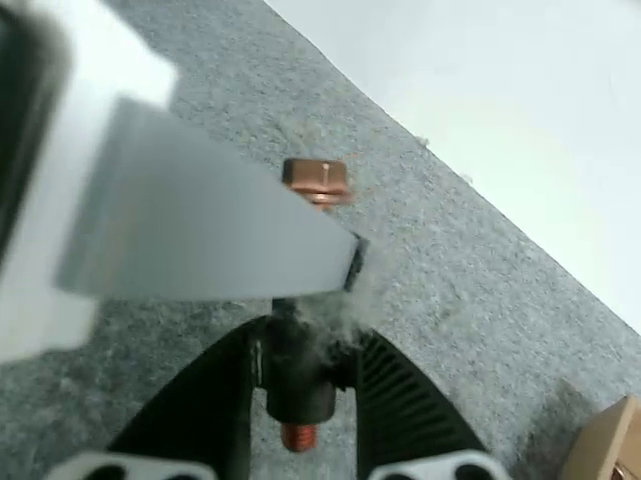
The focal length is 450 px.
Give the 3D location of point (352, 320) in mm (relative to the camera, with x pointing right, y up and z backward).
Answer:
(5, -22, -123)

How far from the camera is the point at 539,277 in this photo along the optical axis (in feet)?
1.296

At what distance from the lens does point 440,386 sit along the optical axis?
25.7 centimetres

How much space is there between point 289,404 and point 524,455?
0.629 ft

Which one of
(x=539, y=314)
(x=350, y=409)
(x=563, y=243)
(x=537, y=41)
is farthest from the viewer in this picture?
(x=563, y=243)

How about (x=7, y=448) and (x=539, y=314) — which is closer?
(x=7, y=448)

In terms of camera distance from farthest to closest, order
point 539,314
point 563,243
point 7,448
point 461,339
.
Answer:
1. point 563,243
2. point 539,314
3. point 461,339
4. point 7,448

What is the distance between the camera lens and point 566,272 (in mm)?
423

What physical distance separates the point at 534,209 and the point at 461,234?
0.095 meters

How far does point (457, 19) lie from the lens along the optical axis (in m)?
0.424

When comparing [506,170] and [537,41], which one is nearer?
[537,41]

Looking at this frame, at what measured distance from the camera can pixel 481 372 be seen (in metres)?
0.281

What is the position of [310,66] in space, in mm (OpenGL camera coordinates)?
(-23, 187, -485)

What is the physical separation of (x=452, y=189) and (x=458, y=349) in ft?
0.647

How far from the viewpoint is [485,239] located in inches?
15.73

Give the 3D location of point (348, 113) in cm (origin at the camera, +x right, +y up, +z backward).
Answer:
(1.6, 12.6, -44.8)

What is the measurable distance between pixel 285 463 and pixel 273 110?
290 mm

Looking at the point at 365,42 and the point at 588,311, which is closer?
the point at 588,311

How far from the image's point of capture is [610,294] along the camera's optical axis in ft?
1.347

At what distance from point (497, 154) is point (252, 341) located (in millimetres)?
385

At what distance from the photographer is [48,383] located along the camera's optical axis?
17.2 centimetres

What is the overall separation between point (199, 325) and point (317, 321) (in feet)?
0.380

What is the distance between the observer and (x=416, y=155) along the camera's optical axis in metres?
0.453
